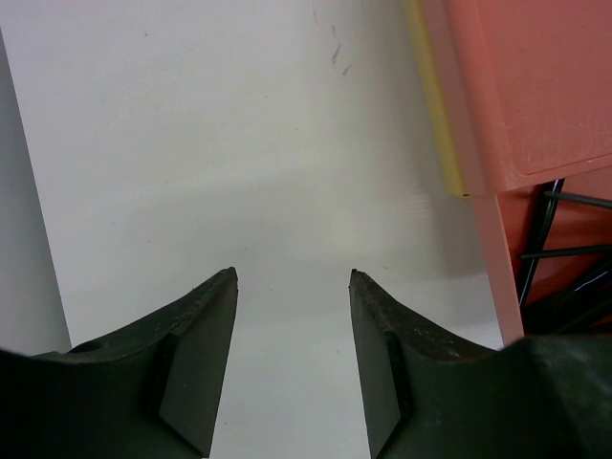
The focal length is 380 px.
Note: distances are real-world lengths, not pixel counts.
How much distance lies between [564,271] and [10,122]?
61.8cm

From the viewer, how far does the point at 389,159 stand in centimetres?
33.5

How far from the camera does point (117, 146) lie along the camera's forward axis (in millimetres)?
388

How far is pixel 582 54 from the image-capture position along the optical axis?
0.172m

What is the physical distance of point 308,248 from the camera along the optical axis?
357mm

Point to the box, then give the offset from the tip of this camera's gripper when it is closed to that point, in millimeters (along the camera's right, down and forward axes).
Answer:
(535, 86), offset (115, -87, 27)

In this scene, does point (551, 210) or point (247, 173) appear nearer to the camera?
point (551, 210)

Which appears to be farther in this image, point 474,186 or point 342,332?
point 342,332

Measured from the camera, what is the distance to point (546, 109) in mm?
177

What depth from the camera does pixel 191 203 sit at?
1.235 ft

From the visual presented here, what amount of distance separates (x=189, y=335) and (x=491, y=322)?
307mm

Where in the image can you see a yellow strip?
(435, 105)

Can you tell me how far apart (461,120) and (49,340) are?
21.43 inches

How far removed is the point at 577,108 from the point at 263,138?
9.86 inches

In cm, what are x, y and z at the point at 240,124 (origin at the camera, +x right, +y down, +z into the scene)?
(-6.6, -10.1, 36.0)

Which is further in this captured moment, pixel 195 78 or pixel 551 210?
pixel 195 78

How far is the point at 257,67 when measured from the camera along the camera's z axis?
35.2cm

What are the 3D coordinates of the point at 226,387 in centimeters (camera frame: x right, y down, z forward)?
(-8.7, 16.4, 38.7)

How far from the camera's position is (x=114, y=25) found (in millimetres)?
377
